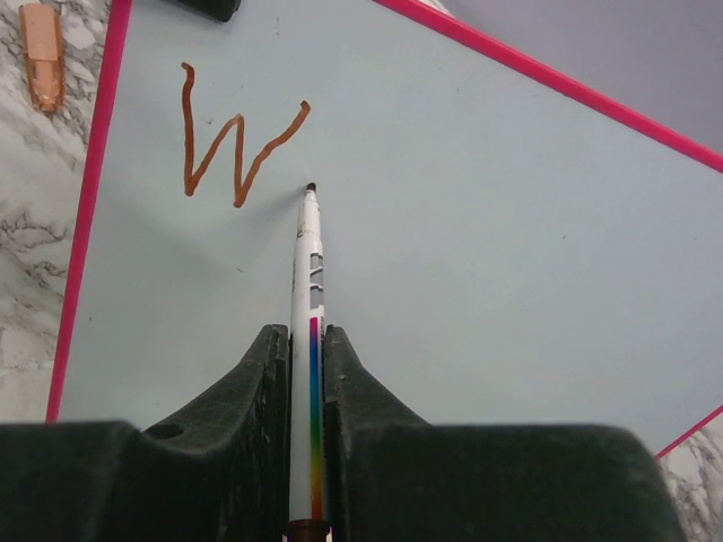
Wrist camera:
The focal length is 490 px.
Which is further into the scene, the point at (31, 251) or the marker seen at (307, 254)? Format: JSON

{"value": "point at (31, 251)"}

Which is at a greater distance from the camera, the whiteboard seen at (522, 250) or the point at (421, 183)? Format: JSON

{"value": "whiteboard seen at (522, 250)"}

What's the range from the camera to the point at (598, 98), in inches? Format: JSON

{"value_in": 7.7}

